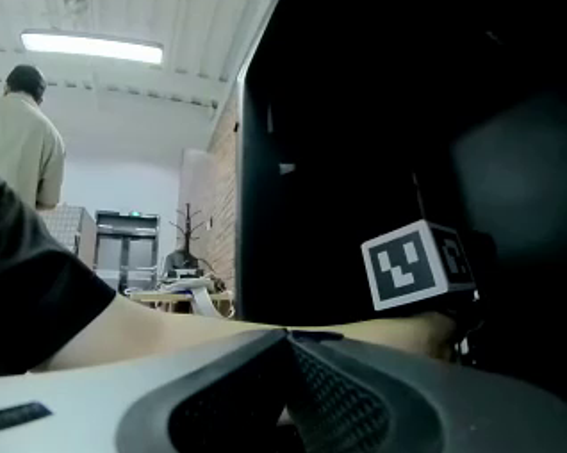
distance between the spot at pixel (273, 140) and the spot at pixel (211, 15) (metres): 2.24
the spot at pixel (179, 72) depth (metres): 2.36
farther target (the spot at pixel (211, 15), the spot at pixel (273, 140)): spot at pixel (211, 15)
